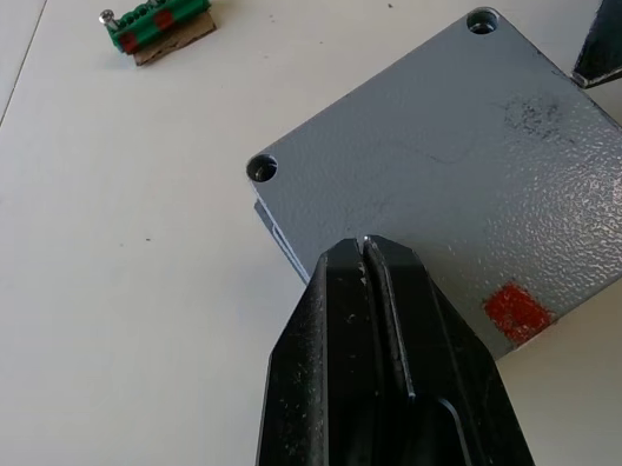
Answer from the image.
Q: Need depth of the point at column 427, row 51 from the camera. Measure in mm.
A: 115 mm
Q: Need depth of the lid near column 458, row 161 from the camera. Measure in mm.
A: 105 mm
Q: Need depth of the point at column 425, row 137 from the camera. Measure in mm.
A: 109 mm
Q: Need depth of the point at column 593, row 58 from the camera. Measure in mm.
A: 113 mm
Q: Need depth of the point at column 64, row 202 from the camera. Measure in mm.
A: 199 mm
